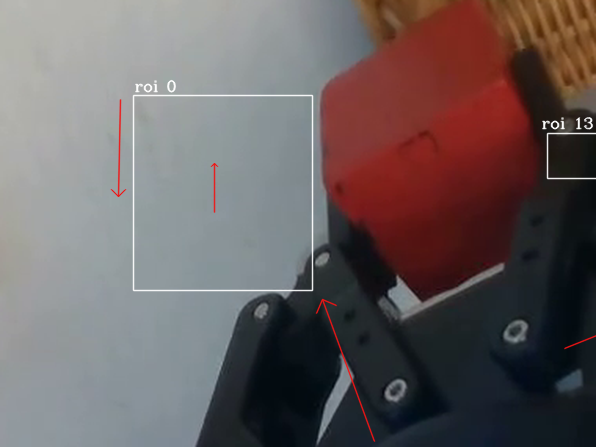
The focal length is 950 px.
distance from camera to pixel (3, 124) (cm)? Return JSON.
{"value_cm": 39.6}
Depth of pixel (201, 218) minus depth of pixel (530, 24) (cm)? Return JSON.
{"value_cm": 6.5}
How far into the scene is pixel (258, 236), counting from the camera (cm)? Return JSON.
{"value_cm": 43.2}
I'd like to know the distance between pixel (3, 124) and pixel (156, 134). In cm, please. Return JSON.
{"value_cm": 6.0}
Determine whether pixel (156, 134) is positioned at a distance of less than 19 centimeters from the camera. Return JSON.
{"value": false}
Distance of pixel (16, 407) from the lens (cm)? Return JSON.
{"value_cm": 49.0}
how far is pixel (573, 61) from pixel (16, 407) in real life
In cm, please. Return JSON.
{"value_cm": 31.8}
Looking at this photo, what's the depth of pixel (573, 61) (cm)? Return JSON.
{"value_cm": 36.9}
